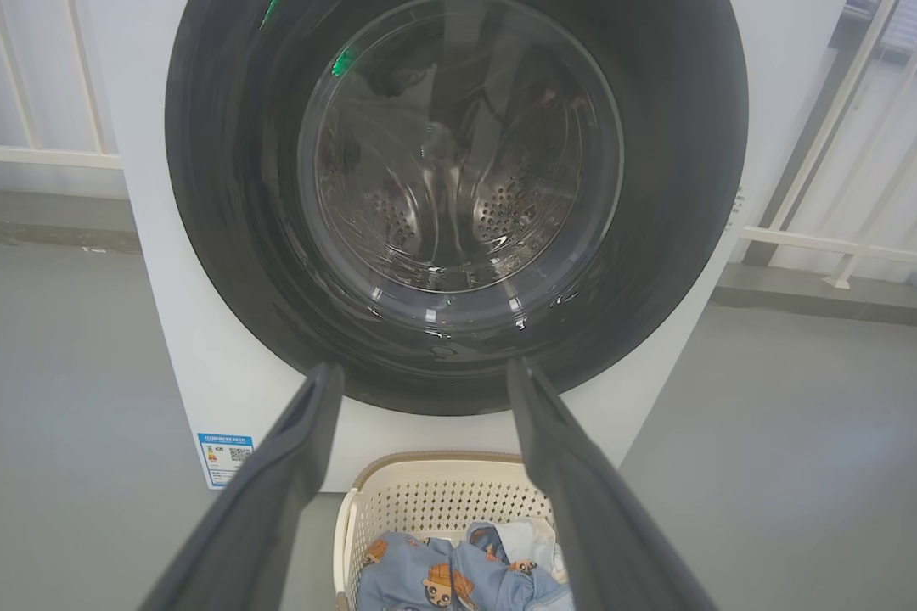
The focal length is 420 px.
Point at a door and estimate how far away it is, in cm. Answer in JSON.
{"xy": [233, 213], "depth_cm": 34.7}
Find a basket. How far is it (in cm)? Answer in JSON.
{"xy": [437, 501], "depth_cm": 53.5}
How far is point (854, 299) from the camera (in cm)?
118.4
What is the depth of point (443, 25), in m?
0.32
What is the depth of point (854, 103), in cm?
100.8
